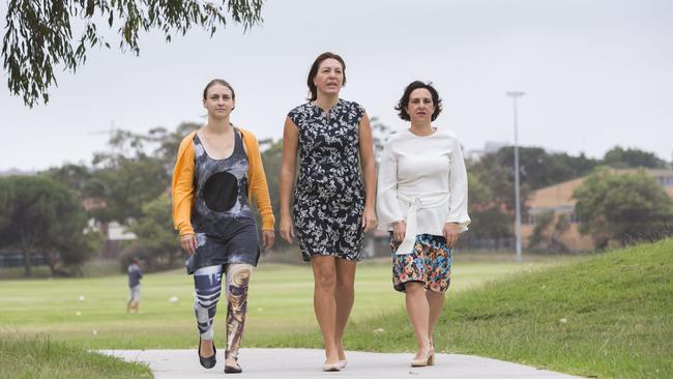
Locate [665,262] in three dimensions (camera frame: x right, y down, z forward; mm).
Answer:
(3972, 882, 15664)

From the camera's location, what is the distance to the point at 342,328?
29.2ft

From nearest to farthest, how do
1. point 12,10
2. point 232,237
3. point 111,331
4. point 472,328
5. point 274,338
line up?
point 232,237 < point 12,10 < point 472,328 < point 274,338 < point 111,331

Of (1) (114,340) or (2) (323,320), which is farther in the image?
(1) (114,340)

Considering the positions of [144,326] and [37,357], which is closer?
[37,357]

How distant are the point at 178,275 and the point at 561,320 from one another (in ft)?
218

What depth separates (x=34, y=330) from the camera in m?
26.0

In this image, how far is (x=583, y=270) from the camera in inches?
662

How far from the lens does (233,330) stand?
27.7ft

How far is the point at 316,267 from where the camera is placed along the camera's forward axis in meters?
8.51

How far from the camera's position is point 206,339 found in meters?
8.60

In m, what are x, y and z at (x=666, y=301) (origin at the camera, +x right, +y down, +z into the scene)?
(3.50, 1.19, 13.77)

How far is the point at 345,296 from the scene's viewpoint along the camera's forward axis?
880cm

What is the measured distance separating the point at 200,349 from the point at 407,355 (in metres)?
2.10

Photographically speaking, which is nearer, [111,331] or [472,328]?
[472,328]

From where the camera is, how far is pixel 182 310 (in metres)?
35.2

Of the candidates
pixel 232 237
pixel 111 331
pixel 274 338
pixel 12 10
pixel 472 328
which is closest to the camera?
pixel 232 237

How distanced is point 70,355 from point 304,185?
2043 millimetres

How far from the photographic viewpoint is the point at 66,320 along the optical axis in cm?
3119

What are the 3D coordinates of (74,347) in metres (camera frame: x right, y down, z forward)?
(-1.99, 1.20, 9.84)

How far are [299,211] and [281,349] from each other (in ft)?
11.0

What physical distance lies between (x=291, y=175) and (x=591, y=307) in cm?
656

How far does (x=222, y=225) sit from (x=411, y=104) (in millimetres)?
1543
